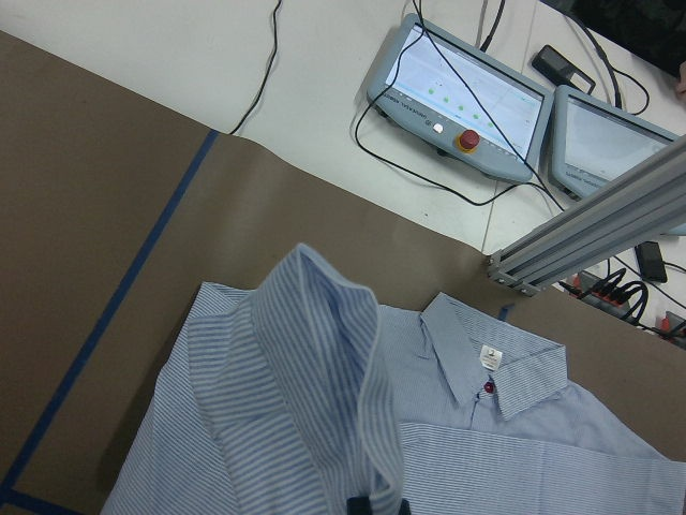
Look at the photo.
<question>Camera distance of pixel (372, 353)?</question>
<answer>19.2 centimetres</answer>
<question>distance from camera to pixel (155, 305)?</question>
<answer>48.1 centimetres</answer>
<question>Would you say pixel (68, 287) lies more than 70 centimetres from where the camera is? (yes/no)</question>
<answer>no</answer>
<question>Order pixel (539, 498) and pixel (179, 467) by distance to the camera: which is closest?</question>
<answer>pixel (179, 467)</answer>
